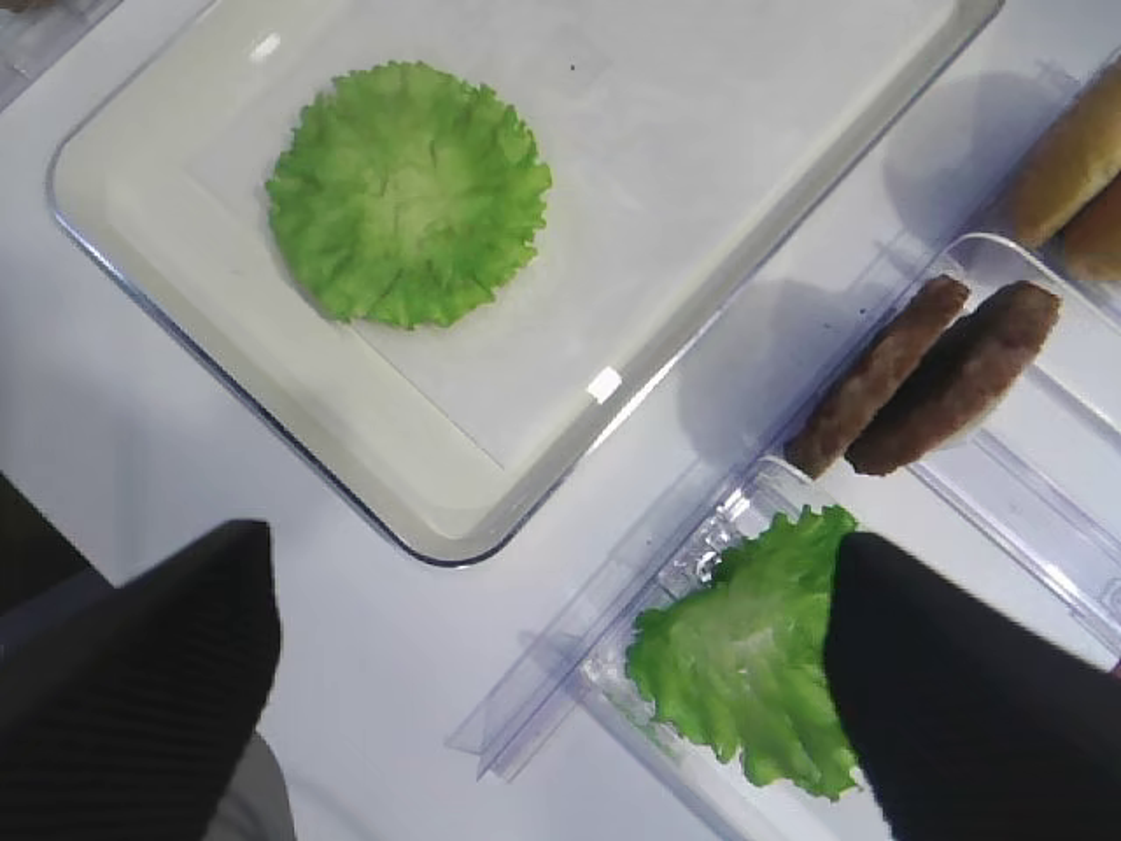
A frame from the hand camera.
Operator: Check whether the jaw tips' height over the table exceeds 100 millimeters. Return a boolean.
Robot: true
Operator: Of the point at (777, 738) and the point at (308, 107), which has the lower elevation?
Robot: the point at (308, 107)
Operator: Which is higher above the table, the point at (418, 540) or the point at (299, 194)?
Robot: the point at (299, 194)
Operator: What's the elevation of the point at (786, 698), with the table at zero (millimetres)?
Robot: approx. 72 millimeters
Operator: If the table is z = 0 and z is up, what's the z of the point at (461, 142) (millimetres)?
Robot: approx. 22 millimeters
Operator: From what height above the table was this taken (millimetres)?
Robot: approx. 365 millimeters
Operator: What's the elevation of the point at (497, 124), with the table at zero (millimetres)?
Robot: approx. 25 millimeters
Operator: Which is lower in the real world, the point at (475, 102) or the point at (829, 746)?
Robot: the point at (475, 102)
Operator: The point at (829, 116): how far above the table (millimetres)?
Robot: approx. 0 millimeters
